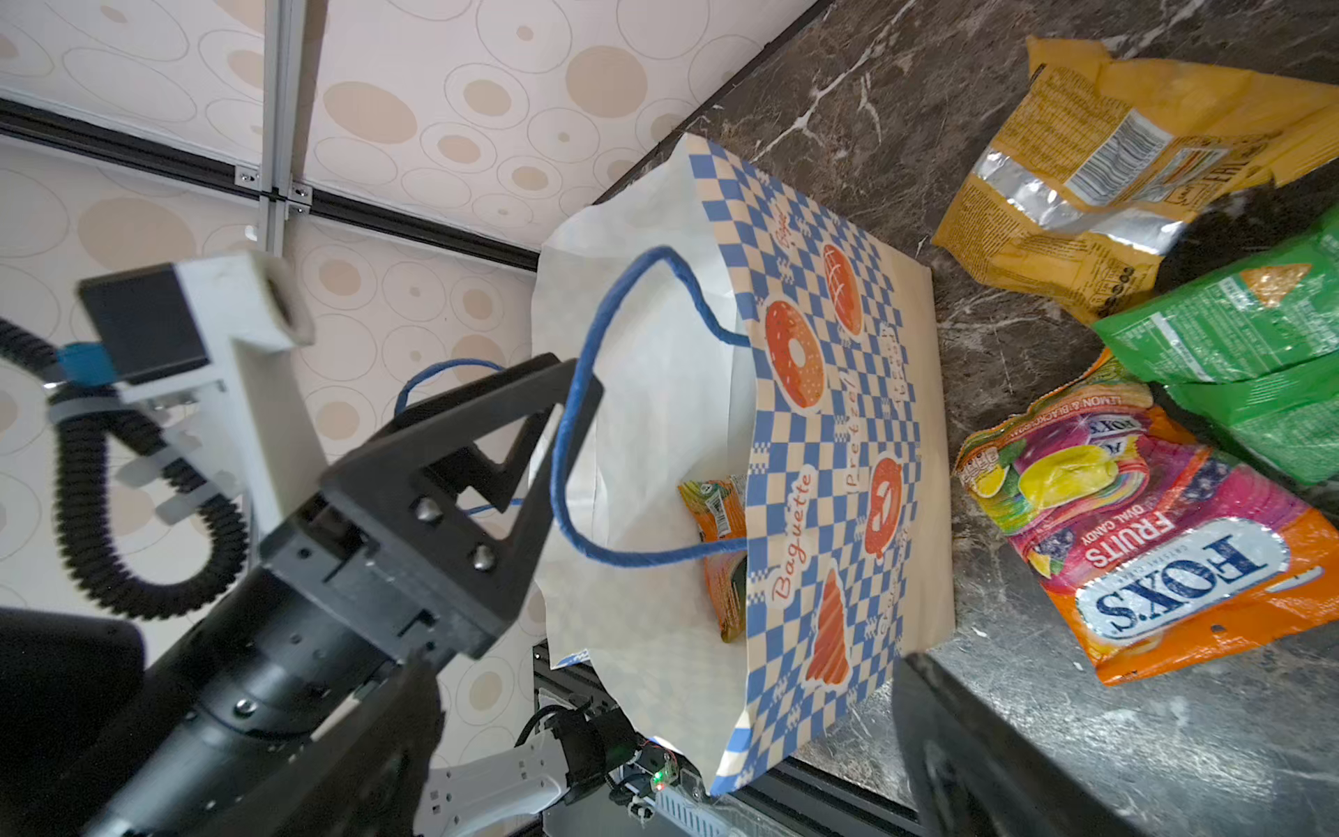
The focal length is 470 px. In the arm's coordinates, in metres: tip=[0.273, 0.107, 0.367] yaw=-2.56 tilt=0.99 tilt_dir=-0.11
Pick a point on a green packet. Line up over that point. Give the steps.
Green packet: pixel (1197, 329)
Where the gripper would land: (1039, 528)
Error right in the image ~ 0.075 m
Error up in the image ~ 0.104 m
Image right, in the arm's axes = (cos(yaw), sin(yaw)) = (cos(-2.56), sin(-2.56)) = (-0.836, -0.549)
Image up, in the arm's axes = (-sin(yaw), cos(yaw)) = (0.549, -0.836)
Move = error right * image right + error up * image up = 0.075 * (-0.836, -0.549) + 0.104 * (0.549, -0.836) = (-0.006, -0.128) m
Target = tip + move = (0.273, 0.107) + (-0.006, -0.128) = (0.267, -0.021) m
Length of the move = sqrt((-0.006)**2 + (-0.128)**2) = 0.128 m
Already lined up (within 0.02 m)? 0.128 >= 0.02, so no
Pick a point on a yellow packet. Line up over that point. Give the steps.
Yellow packet: pixel (1127, 144)
Where the gripper would land: (1039, 528)
Error right in the image ~ 0.057 m
Error up in the image ~ 0.212 m
Image right, in the arm's axes = (cos(yaw), sin(yaw)) = (cos(-2.56), sin(-2.56)) = (-0.836, -0.549)
Image up, in the arm's axes = (-sin(yaw), cos(yaw)) = (0.549, -0.836)
Move = error right * image right + error up * image up = 0.057 * (-0.836, -0.549) + 0.212 * (0.549, -0.836) = (0.069, -0.209) m
Target = tip + move = (0.273, 0.107) + (0.069, -0.209) = (0.342, -0.102) m
Length of the move = sqrt(0.069**2 + (-0.209)**2) = 0.220 m
Already lined up (within 0.02 m)? 0.220 >= 0.02, so no
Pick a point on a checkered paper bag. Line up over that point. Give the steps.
Checkered paper bag: pixel (816, 411)
Where the gripper would land: (1039, 528)
Error right in the image ~ -0.040 m
Error up in the image ~ 0.062 m
Image right, in the arm's axes = (cos(yaw), sin(yaw)) = (cos(-2.56), sin(-2.56)) = (-0.836, -0.549)
Image up, in the arm's axes = (-sin(yaw), cos(yaw)) = (0.549, -0.836)
Move = error right * image right + error up * image up = -0.040 * (-0.836, -0.549) + 0.062 * (0.549, -0.836) = (0.067, -0.030) m
Target = tip + move = (0.273, 0.107) + (0.067, -0.030) = (0.340, 0.077) m
Length of the move = sqrt(0.067**2 + (-0.030)**2) = 0.073 m
Already lined up (within 0.02 m)? 0.073 >= 0.02, so no
